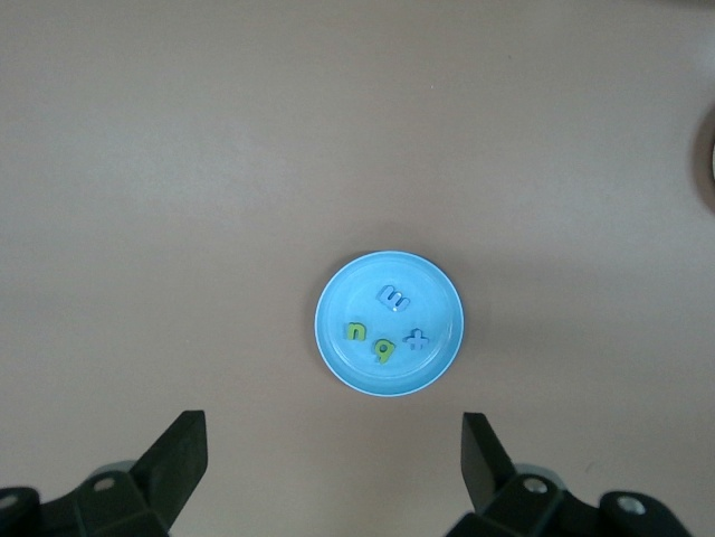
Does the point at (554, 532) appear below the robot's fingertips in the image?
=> Yes.
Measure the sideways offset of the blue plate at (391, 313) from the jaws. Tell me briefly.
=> Around 5.1 cm right.
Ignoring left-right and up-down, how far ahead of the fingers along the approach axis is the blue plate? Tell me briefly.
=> 43.2 cm in the pointing direction.
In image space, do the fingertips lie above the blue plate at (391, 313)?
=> No.
